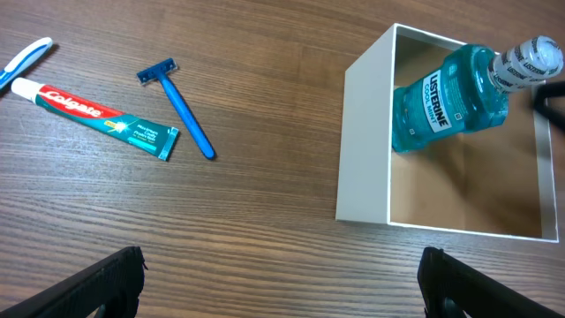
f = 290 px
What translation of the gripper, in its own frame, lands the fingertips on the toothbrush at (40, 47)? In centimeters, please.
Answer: Left: 23.4 centimetres, up: 4.9 centimetres and forward: 22.2 centimetres.
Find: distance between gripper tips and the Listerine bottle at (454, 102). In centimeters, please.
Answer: 23.1 centimetres.
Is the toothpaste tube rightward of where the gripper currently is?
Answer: No.
